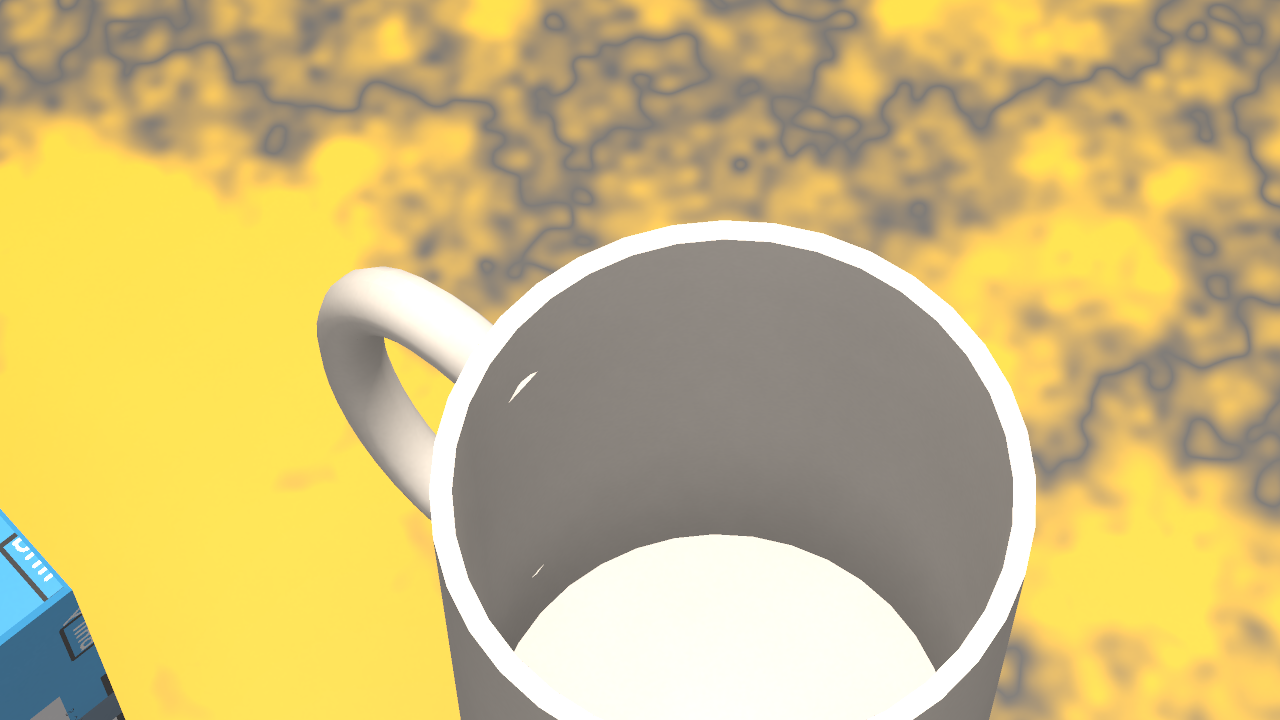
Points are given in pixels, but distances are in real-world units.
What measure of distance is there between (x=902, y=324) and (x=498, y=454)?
6.0cm

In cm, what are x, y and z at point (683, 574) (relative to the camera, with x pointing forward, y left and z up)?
(53.0, -0.7, -3.5)

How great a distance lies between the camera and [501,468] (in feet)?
1.530

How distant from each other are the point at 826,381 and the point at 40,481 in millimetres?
144

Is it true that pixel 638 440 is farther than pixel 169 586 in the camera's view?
No

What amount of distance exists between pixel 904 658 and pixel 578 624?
0.053 m

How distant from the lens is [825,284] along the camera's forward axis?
0.451 metres

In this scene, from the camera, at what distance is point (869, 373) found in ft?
1.532

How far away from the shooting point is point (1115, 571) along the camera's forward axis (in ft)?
1.752

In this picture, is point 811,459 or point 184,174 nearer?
point 811,459

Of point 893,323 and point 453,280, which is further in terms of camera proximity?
point 453,280

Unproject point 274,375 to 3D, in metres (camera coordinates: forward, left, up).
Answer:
(0.551, 0.062, -0.003)

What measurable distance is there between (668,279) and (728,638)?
0.091 metres

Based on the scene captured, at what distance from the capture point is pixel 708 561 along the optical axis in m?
0.531

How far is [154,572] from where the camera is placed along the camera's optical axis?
53.5 centimetres

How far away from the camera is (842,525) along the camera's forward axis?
0.516m

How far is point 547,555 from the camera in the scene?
51.1cm
